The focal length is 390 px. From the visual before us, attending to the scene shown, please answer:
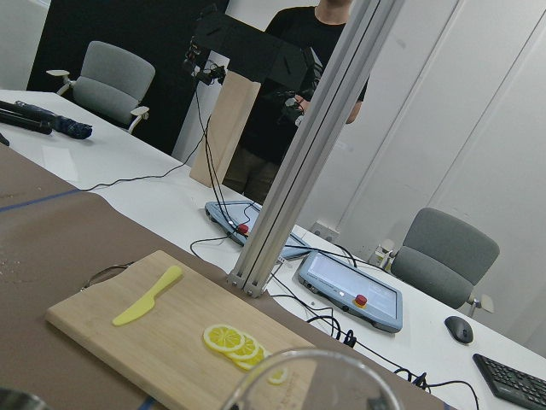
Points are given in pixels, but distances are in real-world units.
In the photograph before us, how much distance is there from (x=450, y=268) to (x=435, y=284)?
0.499 feet

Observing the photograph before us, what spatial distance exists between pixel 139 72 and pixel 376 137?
1563 mm

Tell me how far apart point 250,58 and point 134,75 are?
1.57 m

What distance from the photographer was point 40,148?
1.13 m

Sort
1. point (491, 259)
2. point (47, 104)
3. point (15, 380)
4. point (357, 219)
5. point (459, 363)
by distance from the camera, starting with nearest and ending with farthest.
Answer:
point (15, 380) → point (459, 363) → point (47, 104) → point (491, 259) → point (357, 219)

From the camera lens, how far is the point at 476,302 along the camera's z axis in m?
1.94

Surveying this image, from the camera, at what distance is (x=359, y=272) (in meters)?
1.20

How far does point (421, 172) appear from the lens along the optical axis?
7.980ft

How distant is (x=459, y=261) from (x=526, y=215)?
622 millimetres

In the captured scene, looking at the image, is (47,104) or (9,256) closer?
(9,256)

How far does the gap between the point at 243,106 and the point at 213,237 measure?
1.568 feet

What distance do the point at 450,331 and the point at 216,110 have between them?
1.01 metres

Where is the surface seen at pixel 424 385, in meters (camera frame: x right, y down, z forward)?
(0.292, 0.353, 0.765)

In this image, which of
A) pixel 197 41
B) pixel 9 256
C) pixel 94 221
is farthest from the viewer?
pixel 197 41

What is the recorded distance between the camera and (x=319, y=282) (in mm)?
1041

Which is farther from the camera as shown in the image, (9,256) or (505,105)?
(505,105)

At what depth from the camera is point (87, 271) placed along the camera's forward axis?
603 mm

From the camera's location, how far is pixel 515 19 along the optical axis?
210.6cm

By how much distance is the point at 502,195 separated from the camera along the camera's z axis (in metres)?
2.33

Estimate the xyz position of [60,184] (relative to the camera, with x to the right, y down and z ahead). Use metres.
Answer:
(-0.431, -0.038, 0.794)

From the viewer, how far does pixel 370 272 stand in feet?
4.18

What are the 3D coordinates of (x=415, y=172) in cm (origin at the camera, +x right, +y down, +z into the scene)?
(87.2, -19.5, 244.1)

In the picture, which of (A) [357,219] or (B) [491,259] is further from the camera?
(A) [357,219]
